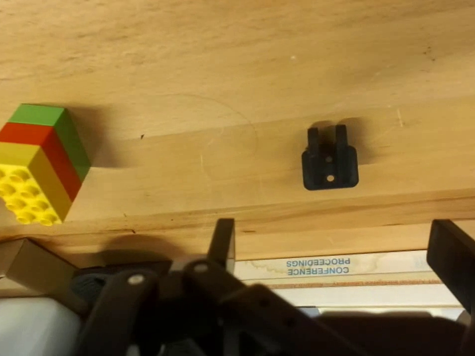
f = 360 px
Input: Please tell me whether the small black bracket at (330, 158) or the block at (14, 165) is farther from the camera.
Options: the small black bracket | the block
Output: the small black bracket
